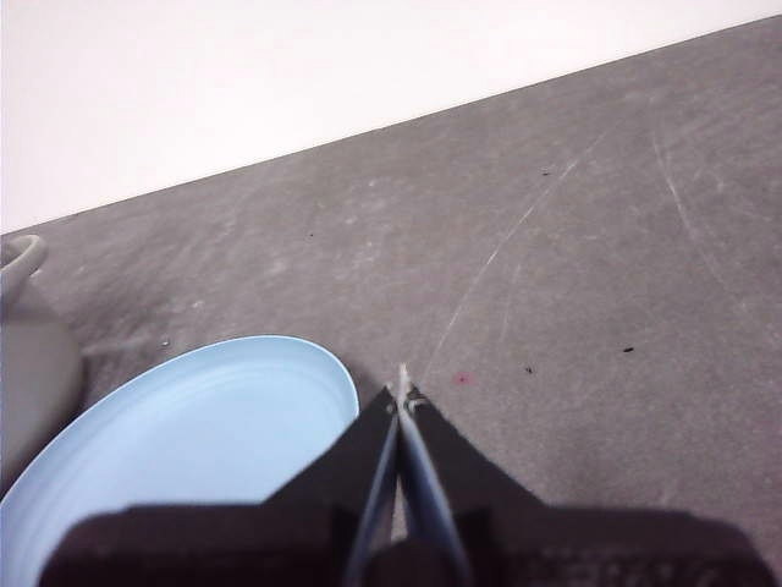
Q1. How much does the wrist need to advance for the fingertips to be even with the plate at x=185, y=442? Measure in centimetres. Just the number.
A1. 15.5

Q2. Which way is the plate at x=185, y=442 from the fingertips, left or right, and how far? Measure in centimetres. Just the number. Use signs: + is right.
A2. -12.6

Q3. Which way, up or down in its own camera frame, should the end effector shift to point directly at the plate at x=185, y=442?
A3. down

